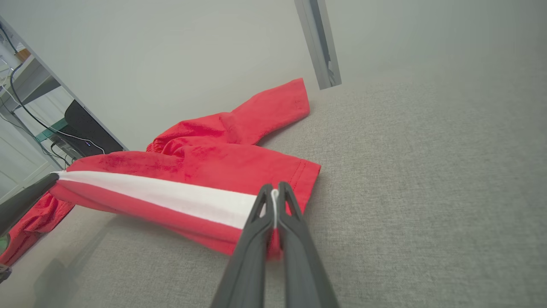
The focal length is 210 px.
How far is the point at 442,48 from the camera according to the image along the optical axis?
51.8 centimetres

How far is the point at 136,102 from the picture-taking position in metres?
0.834

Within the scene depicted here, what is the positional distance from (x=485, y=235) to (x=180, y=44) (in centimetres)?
80.0

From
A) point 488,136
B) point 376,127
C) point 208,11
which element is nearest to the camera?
point 488,136

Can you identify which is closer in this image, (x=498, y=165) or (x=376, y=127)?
(x=498, y=165)

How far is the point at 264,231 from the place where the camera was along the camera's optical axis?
0.076 m

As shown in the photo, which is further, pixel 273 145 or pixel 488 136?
pixel 273 145

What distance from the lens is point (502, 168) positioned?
136 mm

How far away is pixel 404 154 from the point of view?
176 millimetres

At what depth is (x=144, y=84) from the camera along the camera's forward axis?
0.775m

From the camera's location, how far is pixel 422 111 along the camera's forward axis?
0.688 feet

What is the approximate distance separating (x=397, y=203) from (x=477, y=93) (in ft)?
0.526

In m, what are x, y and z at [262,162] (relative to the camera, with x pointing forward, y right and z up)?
(0.208, -0.011, 0.009)

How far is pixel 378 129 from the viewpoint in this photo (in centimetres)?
21.2

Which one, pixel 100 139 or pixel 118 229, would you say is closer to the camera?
pixel 118 229

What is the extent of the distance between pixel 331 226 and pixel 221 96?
0.702 meters

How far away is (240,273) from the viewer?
6.0 cm

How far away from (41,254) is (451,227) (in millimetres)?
538

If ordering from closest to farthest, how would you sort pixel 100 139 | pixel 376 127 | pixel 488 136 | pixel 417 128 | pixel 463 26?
pixel 488 136, pixel 417 128, pixel 376 127, pixel 463 26, pixel 100 139

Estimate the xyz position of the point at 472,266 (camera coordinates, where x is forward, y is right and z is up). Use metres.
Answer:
(0.108, 0.107, -0.051)

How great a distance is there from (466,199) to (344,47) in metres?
0.574

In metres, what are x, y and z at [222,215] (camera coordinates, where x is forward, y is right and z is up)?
(0.129, -0.031, -0.027)

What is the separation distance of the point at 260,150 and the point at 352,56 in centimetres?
53.0
